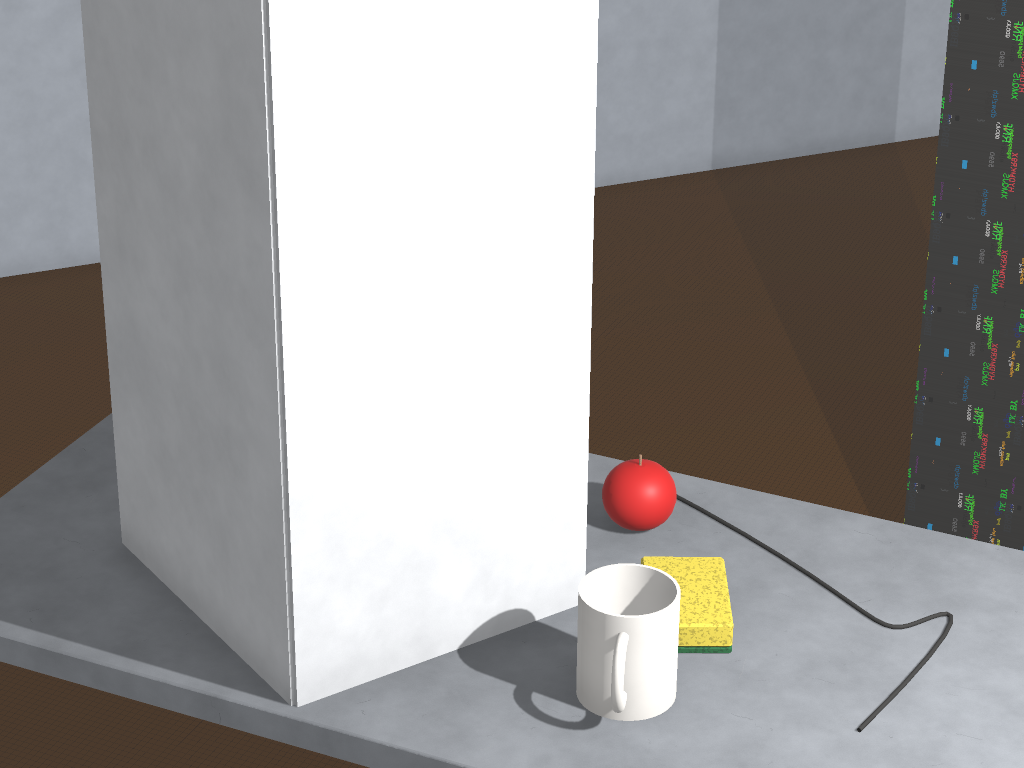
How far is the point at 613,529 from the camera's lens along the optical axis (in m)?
2.300

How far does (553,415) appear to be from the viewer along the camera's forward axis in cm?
207.7

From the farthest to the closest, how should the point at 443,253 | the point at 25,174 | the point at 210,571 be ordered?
the point at 25,174 > the point at 210,571 > the point at 443,253

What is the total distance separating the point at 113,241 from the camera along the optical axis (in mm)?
2108

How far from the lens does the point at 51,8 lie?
15.087 feet

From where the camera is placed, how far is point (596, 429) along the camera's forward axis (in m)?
4.251

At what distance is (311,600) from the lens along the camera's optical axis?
6.575 ft

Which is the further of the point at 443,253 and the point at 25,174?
the point at 25,174

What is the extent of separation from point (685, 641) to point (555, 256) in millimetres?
356

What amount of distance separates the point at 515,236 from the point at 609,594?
315mm

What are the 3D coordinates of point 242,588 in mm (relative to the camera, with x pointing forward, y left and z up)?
(2065, 225, -171)

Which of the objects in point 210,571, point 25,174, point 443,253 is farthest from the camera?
point 25,174

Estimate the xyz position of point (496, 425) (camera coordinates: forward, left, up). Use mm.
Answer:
(2045, 13, -34)

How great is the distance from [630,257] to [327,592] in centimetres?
293.8

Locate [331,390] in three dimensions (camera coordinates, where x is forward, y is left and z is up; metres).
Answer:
(1.932, 0.141, -0.005)

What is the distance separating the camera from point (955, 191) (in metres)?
3.515

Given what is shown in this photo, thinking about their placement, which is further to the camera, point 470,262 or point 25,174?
point 25,174

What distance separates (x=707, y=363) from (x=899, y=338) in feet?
1.241

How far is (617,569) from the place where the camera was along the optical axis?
2052 mm

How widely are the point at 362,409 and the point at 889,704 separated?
50.4 centimetres

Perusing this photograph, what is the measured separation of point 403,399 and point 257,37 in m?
0.339

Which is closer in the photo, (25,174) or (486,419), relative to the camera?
(486,419)

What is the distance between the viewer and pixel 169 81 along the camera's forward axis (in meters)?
1.930
